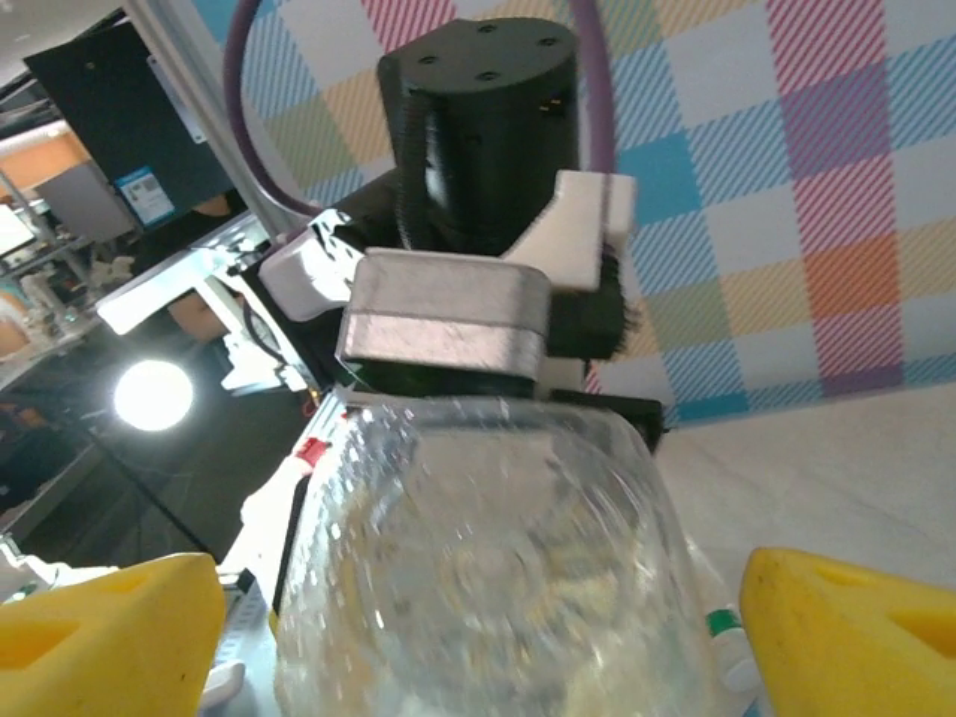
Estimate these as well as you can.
Question: Where in the image can you see the checked wall panel?
Answer: (807, 224)

Question: What is the depth value of the round white lamp? Measure in cm. Digits only.
Answer: 116.2

